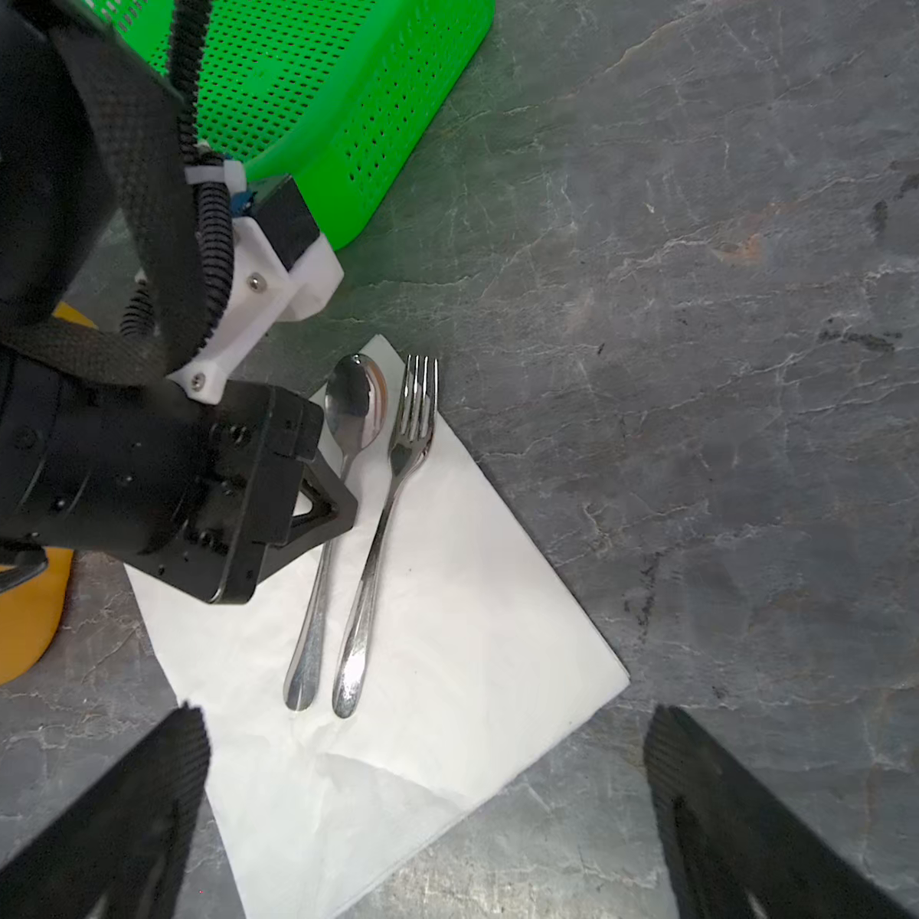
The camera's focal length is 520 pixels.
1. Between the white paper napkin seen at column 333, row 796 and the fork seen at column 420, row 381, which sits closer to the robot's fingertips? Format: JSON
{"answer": "white paper napkin"}
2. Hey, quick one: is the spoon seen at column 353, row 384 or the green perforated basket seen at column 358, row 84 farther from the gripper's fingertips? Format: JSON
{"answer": "green perforated basket"}
